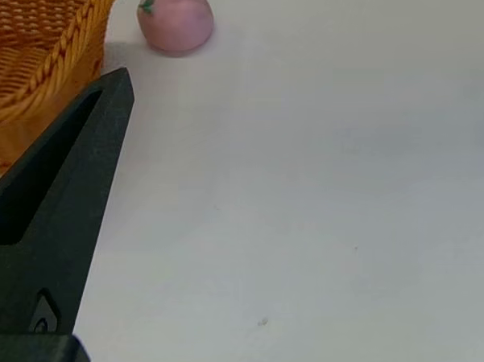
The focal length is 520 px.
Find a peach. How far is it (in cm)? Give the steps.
Pixel: (175, 17)
Endpoints: (139, 27), (209, 3)
Span in pixels = √((209 - 139)² + (27 - 3)²) = 74 px
Real span ≈ 5.8 cm
Depth = focal length × real span / span in pixels = 520 × 5.8 / 74 = 40.8 cm
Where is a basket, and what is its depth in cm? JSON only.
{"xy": [72, 53], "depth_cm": 31.5}
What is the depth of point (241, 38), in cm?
43.7
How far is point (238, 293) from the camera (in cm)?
26.7
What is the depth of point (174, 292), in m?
0.268
